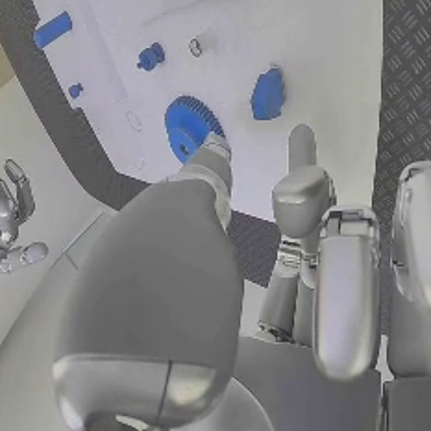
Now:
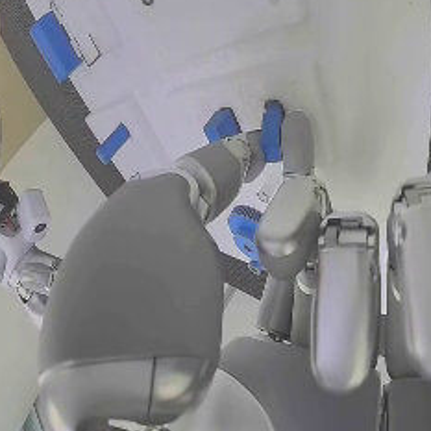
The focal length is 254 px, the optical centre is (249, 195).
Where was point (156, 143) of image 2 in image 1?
[95, 30]
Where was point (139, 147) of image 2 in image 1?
[79, 38]
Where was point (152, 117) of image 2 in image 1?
out of view
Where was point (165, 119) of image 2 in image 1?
out of view
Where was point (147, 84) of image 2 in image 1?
out of view
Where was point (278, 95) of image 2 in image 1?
out of view
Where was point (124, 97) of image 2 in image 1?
out of view
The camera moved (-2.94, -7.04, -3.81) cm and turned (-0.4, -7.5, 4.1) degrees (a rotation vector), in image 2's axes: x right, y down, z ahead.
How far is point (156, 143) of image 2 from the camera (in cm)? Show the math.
Same point in image 1: (95, 30)
Lens distortion: too large to triangulate
Estimated depth ≈ 24.2 cm
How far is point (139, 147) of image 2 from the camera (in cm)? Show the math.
Same point in image 1: (79, 38)
Lens distortion: too large to triangulate
Estimated depth ≈ 25.4 cm
